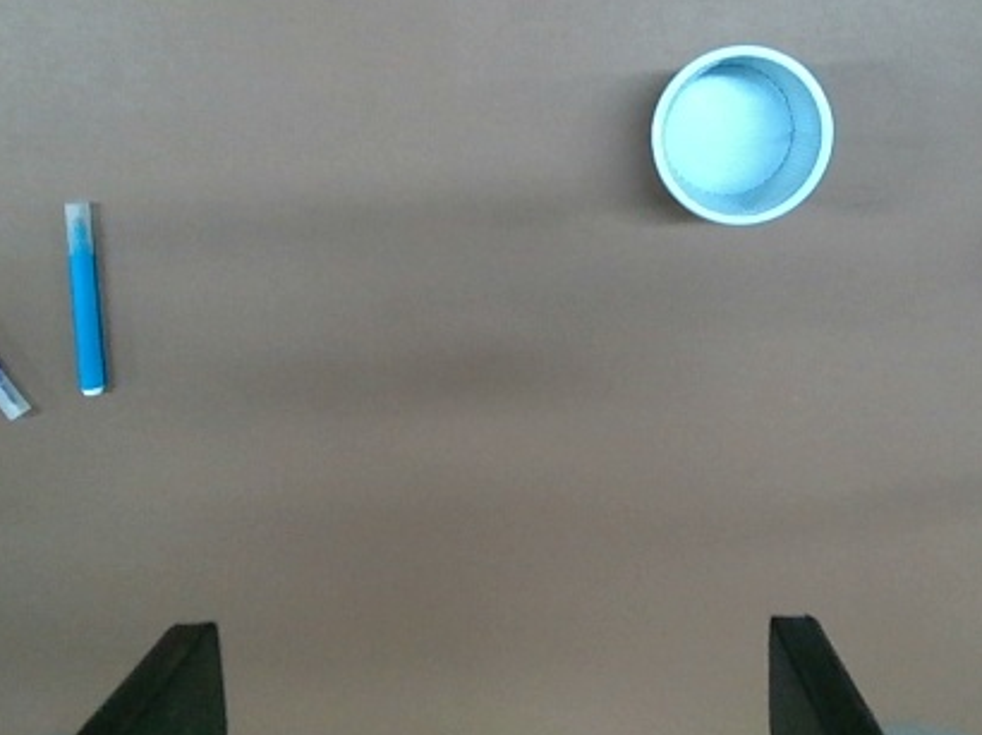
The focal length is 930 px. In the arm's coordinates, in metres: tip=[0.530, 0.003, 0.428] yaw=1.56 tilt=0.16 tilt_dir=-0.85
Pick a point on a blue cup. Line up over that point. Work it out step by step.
Blue cup: at (741, 137)
Where the gripper would land: (613, 243)
Gap right in the image ≈ 0.076 m
Gap up in the image ≈ 0.066 m
Image right, in the arm's axes = (cos(yaw), sin(yaw)) = (cos(1.56), sin(1.56)) = (0.011, 1.000)
Image up, in the arm's axes = (-sin(yaw), cos(yaw)) = (-1.000, 0.011)
Move = gap right × image right + gap up × image up = 0.076 × (0.011, 1.000) + 0.066 × (-1.000, 0.011) = (-0.065, 0.077) m
New position = tip + move = (0.530, 0.003) + (-0.065, 0.077) = (0.465, 0.080) m
Length of the move = √((-0.065)² + 0.077²) = 0.101 m
Lined up already (within 0.02 m)? 0.101 ≥ 0.02, so no
